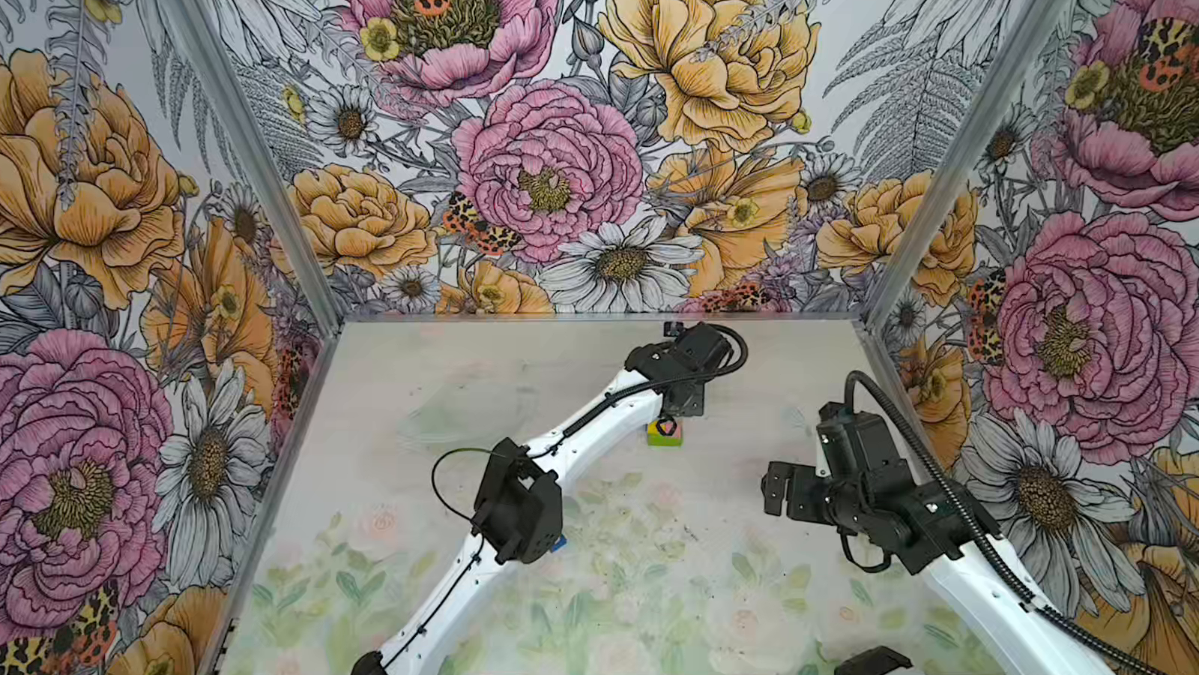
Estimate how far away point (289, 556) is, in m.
0.90
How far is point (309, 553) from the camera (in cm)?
90.4
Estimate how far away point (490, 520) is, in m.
0.66
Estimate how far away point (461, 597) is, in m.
0.65
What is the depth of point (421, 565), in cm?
87.1
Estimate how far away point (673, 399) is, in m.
0.71
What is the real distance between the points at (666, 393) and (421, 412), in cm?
56.1
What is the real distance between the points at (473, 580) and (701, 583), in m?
0.40
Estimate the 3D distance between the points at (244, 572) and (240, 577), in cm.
0.9
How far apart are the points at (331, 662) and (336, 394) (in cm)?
50.0
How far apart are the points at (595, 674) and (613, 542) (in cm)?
19.3
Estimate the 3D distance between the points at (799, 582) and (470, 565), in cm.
52.5
